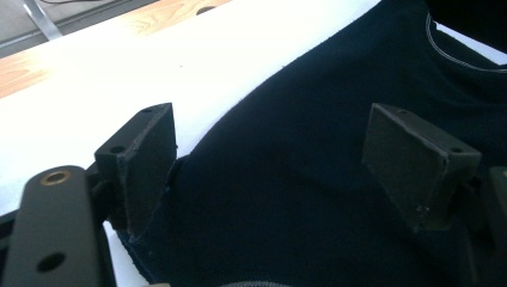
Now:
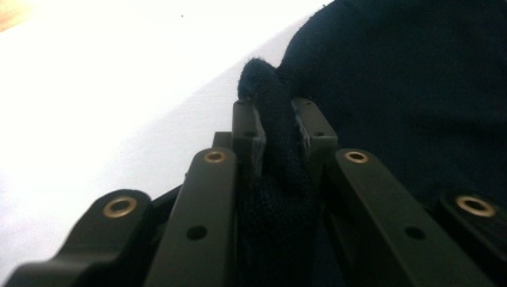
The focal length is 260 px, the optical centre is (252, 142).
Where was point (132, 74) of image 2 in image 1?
[140, 108]
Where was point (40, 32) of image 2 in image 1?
[74, 79]
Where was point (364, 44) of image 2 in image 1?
[321, 85]
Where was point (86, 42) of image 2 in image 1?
[108, 85]
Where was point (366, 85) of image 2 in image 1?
[322, 115]
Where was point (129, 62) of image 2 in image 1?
[139, 99]
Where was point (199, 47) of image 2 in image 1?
[193, 88]
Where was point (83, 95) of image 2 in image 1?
[101, 122]
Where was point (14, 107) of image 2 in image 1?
[50, 131]
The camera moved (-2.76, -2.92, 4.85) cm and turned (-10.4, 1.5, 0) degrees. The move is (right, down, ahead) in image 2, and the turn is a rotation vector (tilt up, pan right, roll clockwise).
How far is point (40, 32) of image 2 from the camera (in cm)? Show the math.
Match in image 1: (74, 79)
Lens distortion: small
Without the rotation = (74, 79) rotated by (10.4, -1.5, 0) degrees = (52, 24)
Shift in x = 52 - 40 = 12 px
Pixels from centre = 52 - 252 = -200 px
Depth = (focal length * move right - pixels from centre * move ahead) / shift = (260 * (-2.76) - (-200) * 4.85) / 12 = (-717.6 - (-970)) / 12 = 252.4 / 12 = 21.0 cm
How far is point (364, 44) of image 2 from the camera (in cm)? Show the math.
Match in image 1: (321, 85)
Lens distortion: small
Without the rotation = (321, 85) rotated by (10.4, -1.5, 0) degrees = (318, 33)
Shift in x = 318 - 364 = -46 px
Pixels from centre = 318 - 252 = 66 px
Depth = (focal length * move right - pixels from centre * move ahead) / shift = (260 * (-2.76) - 66 * 4.85) / (-46) = (-717.6 - 320.1) / (-46) = -1037.7 / (-46) = 22.6 cm
